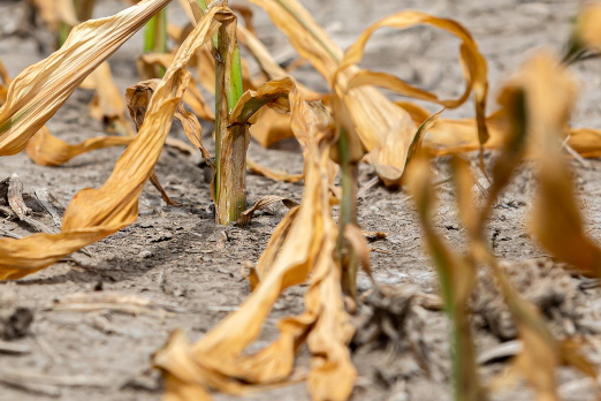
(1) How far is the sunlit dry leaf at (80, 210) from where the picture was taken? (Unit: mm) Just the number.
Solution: 562
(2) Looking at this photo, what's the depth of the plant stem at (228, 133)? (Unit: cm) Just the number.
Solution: 59.4
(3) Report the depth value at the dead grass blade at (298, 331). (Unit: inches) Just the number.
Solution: 20.4
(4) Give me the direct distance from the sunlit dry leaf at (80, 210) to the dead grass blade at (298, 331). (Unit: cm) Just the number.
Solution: 9.2
